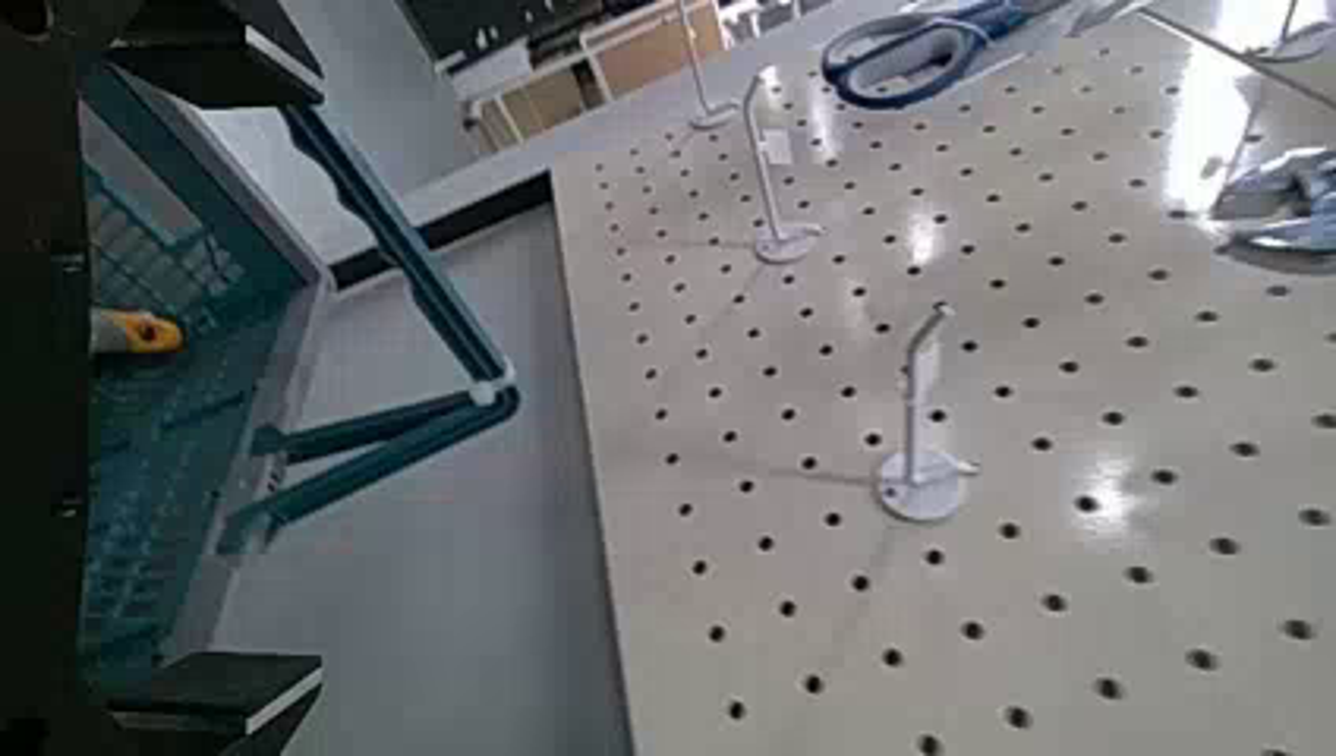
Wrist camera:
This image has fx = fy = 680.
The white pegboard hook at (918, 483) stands 12 centimetres high.
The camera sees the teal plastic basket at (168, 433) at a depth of 31 centimetres.
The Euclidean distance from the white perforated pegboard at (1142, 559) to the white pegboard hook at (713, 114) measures 41 centimetres.
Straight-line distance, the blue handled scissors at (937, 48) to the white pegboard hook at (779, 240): 12 centimetres.
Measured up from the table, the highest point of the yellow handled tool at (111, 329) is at 16 centimetres.
